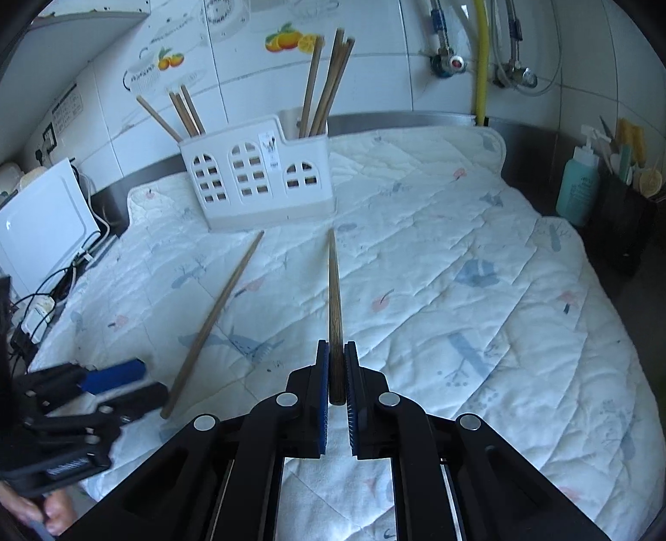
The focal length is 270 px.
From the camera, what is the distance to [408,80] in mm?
351

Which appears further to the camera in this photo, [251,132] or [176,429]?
[251,132]

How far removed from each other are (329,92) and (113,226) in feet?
2.268

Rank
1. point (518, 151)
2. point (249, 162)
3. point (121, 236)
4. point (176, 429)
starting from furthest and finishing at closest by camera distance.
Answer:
point (121, 236)
point (518, 151)
point (249, 162)
point (176, 429)

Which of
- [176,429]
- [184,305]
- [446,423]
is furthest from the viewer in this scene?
[184,305]

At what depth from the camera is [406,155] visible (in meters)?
0.403

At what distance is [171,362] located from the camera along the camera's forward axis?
0.620 ft

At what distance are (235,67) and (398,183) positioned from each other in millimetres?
362

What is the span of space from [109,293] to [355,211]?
1.251 feet

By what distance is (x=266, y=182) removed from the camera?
1.022 ft

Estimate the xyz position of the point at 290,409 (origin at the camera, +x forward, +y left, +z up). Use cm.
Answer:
(6.6, 1.2, -3.9)

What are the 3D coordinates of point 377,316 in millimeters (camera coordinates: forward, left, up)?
(203, -35, -36)

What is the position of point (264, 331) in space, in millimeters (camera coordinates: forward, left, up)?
(207, 56, -49)

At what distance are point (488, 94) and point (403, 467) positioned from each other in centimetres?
53.0

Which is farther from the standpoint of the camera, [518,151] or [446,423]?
[518,151]

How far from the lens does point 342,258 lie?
10.52 inches

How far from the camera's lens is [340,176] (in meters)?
0.437

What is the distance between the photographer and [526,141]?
1.165ft

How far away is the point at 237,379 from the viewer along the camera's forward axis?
17.3 centimetres

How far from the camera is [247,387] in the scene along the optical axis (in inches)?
6.63

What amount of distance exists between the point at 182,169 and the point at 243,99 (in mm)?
188

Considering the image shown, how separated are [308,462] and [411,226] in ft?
0.853

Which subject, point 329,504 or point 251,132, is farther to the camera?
point 251,132
